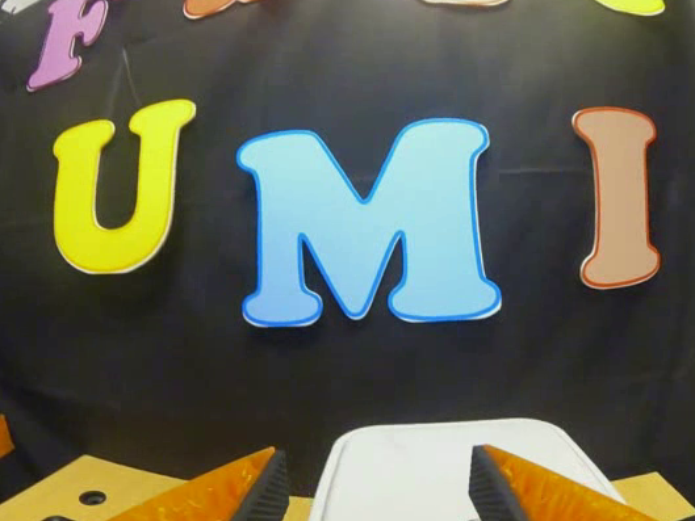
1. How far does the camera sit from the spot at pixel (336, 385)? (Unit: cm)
56.1 centimetres.
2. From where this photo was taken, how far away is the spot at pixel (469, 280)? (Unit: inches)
20.3 inches.
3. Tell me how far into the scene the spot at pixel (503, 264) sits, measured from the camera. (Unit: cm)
52.0 centimetres.
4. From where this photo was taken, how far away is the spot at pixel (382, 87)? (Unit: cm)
54.4 centimetres.
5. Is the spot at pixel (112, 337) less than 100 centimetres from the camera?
Yes.
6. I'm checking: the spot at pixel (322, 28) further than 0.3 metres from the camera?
Yes.
